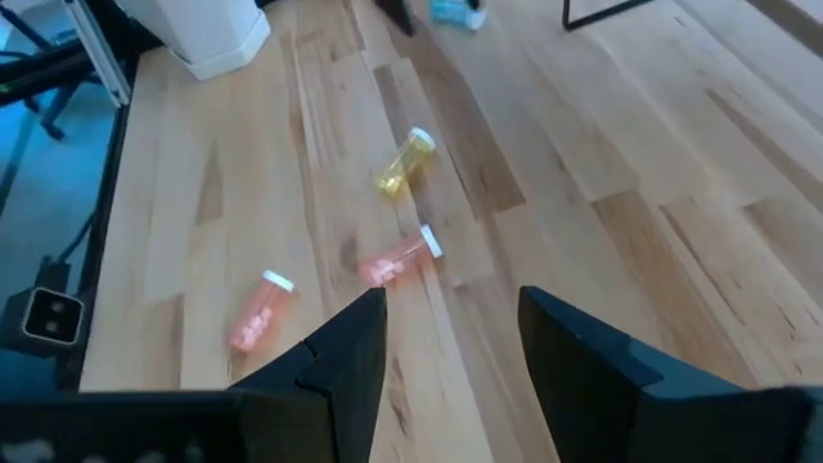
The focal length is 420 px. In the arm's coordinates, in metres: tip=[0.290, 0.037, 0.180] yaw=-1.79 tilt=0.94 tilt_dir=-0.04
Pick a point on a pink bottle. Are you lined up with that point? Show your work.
Pink bottle: at (400, 261)
Spot straight below the gripper: (510, 413)
Error right in the picture ≈ -0.074 m
Error up in the picture ≈ 0.115 m
Picture right, in the arm's axes = (cos(yaw), sin(yaw)) = (cos(-1.79), sin(-1.79)) = (-0.217, -0.976)
Picture up, in the arm's axes = (-sin(yaw), cos(yaw)) = (0.976, -0.217)
Move = error right × picture right + error up × picture up = -0.074 × (-0.217, -0.976) + 0.115 × (0.976, -0.217) = (0.128, 0.047) m
New position = tip + move = (0.290, 0.037) + (0.128, 0.047) = (0.418, 0.084) m
Distance to move = √(0.128² + 0.047²) = 0.136 m
Lined up (within 0.02 m)? 0.136 ≥ 0.02, so no
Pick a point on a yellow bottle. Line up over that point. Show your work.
Yellow bottle: at (404, 162)
Spot straight below the gripper: (510, 413)
Error right in the picture ≈ -0.069 m
Error up in the picture ≈ 0.209 m
Picture right, in the arm's axes = (cos(yaw), sin(yaw)) = (cos(-1.79), sin(-1.79)) = (-0.217, -0.976)
Picture up, in the arm's axes = (-sin(yaw), cos(yaw)) = (0.976, -0.217)
Move = error right × picture right + error up × picture up = -0.069 × (-0.217, -0.976) + 0.209 × (0.976, -0.217) = (0.219, 0.022) m
New position = tip + move = (0.290, 0.037) + (0.219, 0.022) = (0.509, 0.059) m
Distance to move = √(0.219² + 0.022²) = 0.220 m
Already lined up (within 0.02 m)? 0.220 ≥ 0.02, so no
